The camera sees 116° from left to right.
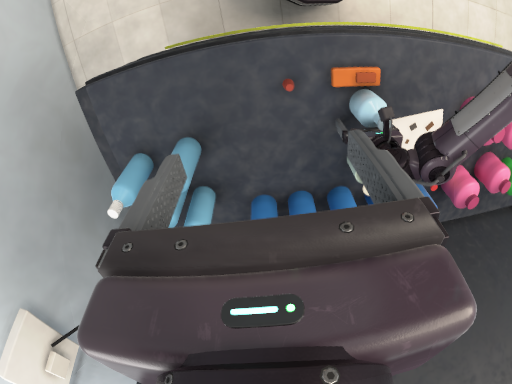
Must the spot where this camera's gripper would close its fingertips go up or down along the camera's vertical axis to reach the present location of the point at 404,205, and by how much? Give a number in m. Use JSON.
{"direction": "down", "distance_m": 0.029}

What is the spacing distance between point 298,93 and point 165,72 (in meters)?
0.31

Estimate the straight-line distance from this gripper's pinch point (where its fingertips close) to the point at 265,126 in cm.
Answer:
46.0

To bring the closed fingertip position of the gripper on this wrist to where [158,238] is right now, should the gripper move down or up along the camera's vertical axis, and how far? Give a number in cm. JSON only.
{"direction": "down", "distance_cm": 4.0}

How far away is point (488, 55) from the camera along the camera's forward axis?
0.42 m

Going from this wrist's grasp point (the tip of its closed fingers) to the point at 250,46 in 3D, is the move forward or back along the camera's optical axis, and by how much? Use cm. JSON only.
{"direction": "forward", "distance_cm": 31.6}

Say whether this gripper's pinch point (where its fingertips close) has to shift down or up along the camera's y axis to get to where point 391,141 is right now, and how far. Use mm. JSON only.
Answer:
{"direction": "up", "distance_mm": 76}

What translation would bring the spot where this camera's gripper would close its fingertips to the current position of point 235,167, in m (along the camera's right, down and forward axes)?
(-0.061, -0.041, 0.516)

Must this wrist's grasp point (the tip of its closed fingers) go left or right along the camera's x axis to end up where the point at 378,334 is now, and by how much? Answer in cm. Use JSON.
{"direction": "right", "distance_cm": 2.1}

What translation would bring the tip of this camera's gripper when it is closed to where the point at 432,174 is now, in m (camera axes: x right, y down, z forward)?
(0.285, -0.004, 0.182)

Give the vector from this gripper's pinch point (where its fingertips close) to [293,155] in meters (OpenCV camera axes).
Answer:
(0.093, -0.071, 0.491)

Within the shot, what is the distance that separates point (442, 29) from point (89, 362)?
2768mm

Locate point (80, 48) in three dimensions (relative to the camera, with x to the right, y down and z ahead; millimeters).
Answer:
(-1043, -853, 1070)

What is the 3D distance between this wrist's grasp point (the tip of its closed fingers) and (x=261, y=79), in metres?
0.43

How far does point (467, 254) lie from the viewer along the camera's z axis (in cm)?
71.9

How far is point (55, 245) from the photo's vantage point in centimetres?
101.3

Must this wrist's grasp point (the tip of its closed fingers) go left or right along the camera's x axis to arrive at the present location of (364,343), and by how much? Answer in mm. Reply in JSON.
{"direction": "right", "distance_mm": 17}

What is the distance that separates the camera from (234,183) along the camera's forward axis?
2.337ft

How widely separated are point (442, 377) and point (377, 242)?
2.652 feet

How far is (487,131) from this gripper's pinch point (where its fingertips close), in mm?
348
